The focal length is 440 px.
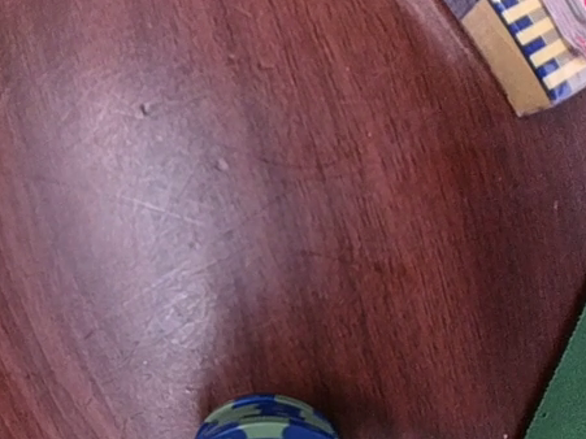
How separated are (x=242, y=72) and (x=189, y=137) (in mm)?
19

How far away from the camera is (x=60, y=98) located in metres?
0.10

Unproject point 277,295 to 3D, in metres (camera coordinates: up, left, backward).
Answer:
(-0.018, 0.004, -0.101)

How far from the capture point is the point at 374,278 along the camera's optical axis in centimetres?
10.0

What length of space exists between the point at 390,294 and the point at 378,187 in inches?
0.98

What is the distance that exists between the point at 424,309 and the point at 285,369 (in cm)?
3.6

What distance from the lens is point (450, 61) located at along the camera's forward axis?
0.10 metres

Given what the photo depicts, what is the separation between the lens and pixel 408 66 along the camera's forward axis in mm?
96

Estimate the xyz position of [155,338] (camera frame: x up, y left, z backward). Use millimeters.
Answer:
(-29, 34, -104)

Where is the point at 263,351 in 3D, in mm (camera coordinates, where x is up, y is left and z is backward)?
(-32, 7, -103)

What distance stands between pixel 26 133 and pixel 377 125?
0.09 meters

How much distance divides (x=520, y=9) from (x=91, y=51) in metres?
0.10

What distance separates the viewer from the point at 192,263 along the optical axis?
10.2 centimetres

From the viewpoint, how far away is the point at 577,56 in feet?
0.24

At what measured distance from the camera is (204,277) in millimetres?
102

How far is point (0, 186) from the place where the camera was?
4.04 inches

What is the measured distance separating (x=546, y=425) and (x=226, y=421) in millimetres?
86

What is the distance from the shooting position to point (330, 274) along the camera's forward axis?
3.95 inches
